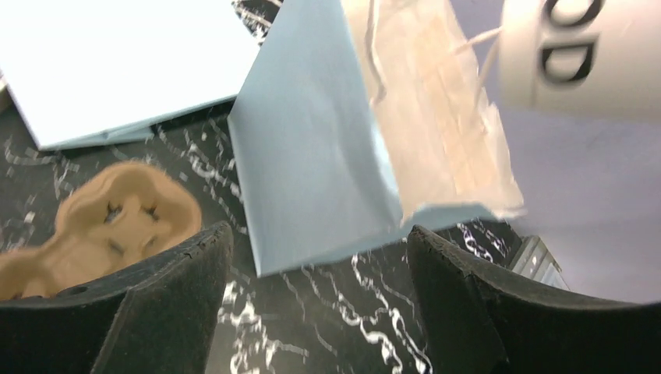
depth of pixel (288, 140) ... 304mm
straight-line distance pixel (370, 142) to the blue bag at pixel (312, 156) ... 74mm
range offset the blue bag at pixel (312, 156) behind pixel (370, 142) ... 63mm
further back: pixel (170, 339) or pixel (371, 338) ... Pixel (371, 338)
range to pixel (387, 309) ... 468mm
